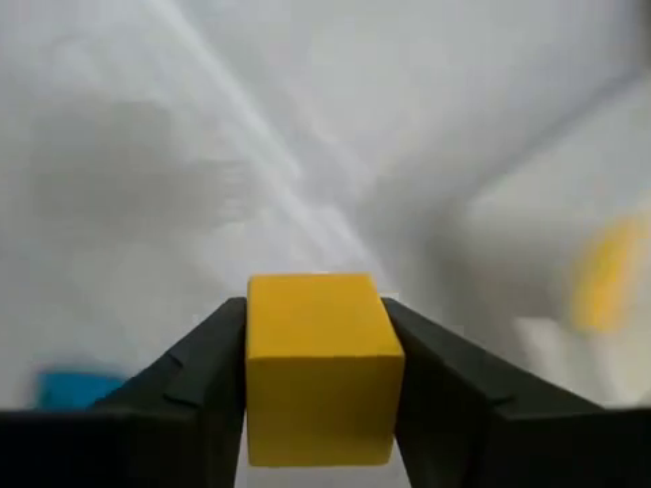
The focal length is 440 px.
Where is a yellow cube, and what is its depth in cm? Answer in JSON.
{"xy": [324, 365], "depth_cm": 8.2}
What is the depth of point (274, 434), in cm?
8.9
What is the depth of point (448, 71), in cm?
21.9
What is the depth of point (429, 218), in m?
0.236
